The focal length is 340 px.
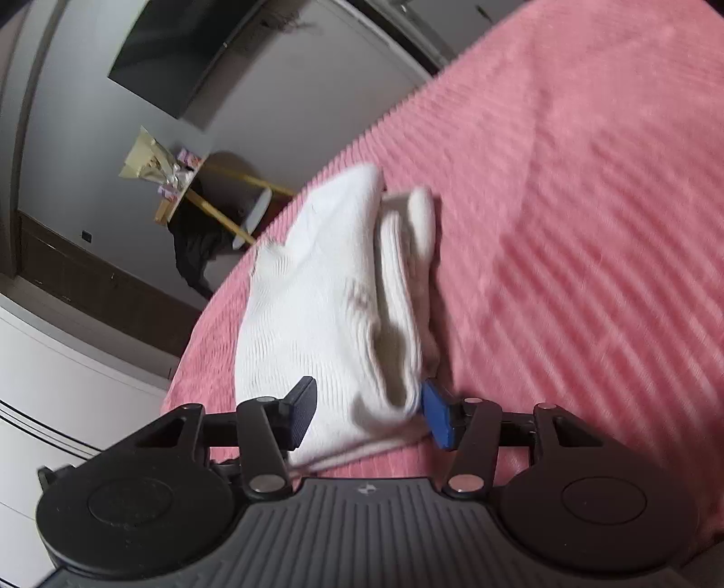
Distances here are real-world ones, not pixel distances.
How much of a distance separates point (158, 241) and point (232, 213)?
716 millimetres

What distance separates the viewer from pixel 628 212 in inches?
5.84

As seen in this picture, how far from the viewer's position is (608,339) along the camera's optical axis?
13.8 cm

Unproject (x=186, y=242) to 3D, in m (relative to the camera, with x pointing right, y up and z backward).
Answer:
(-1.041, 0.372, -1.718)

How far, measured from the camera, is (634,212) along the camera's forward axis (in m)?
0.14

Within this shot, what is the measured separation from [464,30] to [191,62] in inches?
48.02

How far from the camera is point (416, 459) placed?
7.44 inches

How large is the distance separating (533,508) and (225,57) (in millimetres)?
1878

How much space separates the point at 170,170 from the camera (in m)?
1.37

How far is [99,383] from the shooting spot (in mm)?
1187

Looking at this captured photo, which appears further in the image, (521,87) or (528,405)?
(521,87)

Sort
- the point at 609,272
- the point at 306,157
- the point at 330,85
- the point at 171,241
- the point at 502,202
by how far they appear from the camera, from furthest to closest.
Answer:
the point at 171,241 → the point at 306,157 → the point at 330,85 → the point at 502,202 → the point at 609,272

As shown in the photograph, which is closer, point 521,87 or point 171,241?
point 521,87

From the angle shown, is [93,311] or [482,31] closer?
[482,31]

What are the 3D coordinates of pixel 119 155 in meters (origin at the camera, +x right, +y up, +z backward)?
(-1.490, 0.909, -1.460)

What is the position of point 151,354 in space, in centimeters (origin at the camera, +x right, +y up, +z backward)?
(-210.4, -46.6, -277.2)

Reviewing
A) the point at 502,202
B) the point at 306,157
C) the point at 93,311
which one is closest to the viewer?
the point at 502,202

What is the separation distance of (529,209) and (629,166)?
0.263 feet

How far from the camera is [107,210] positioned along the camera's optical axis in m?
1.72

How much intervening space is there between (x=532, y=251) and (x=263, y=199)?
173.8 cm

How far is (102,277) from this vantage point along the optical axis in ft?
7.02

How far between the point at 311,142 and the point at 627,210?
1.79 m

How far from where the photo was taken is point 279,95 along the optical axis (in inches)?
56.65
